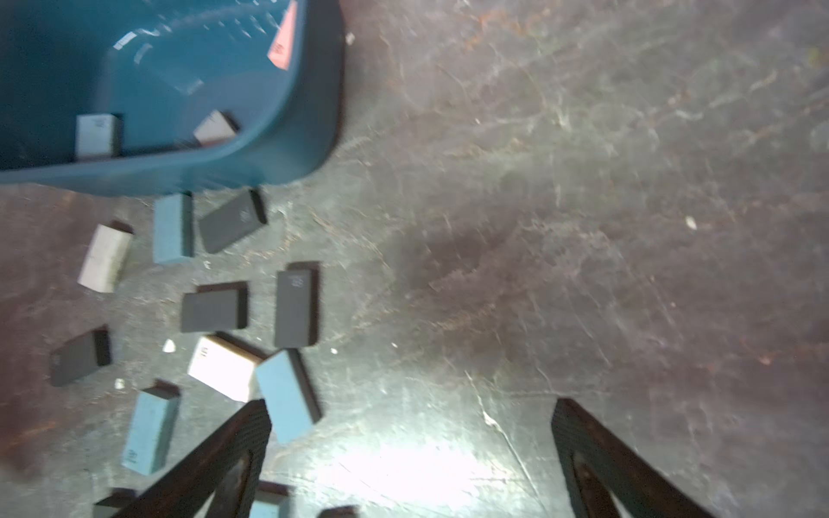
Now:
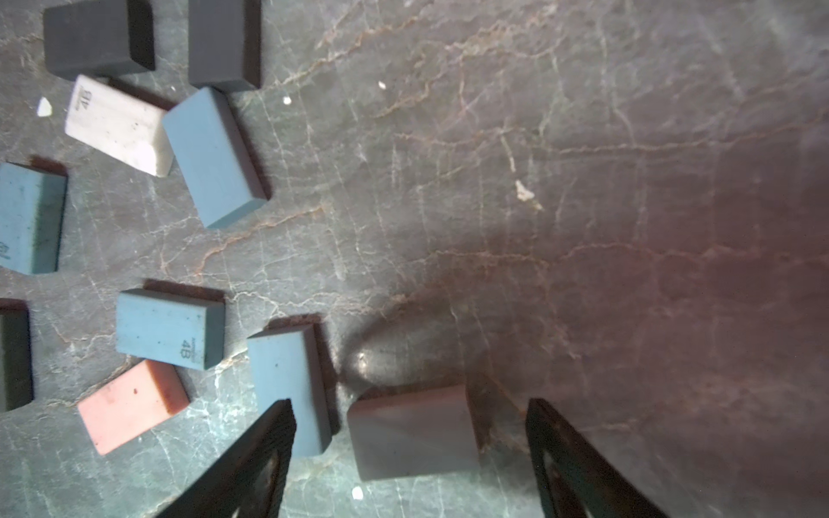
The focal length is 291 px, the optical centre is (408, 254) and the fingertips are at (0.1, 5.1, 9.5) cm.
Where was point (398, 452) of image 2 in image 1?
out of view
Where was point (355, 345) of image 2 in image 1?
out of view
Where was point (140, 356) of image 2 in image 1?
out of view
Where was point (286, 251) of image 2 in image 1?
[332, 457]
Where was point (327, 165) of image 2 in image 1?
[360, 396]
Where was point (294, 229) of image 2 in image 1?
[339, 440]
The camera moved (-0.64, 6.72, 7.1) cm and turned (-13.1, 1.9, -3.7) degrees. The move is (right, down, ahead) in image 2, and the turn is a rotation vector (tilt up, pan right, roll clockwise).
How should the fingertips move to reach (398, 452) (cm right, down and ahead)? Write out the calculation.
Same point in image 1: out of view, so can't triangulate
Estimated depth ≈ 10.3 cm
Right of the camera ≈ -0.4 cm
Down from the camera ≈ 6.6 cm
Offset = (right, down, depth) - fingertips = (-0.4, 6.6, 10.3) - (0.1, 5.1, 9.5) = (-0.5, 1.5, 0.8) cm
Would closing now pinch that exact spot? maybe
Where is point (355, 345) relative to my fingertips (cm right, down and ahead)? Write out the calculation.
Same point in image 1: out of view, so can't triangulate
Estimated depth ≈ 11.4 cm
Right of the camera ≈ -2.1 cm
Down from the camera ≈ 3.3 cm
Offset = (right, down, depth) - fingertips = (-2.1, 3.3, 11.4) - (0.1, 5.1, 9.5) = (-2.2, -1.8, 1.9) cm
Would closing now pinch that exact spot? no
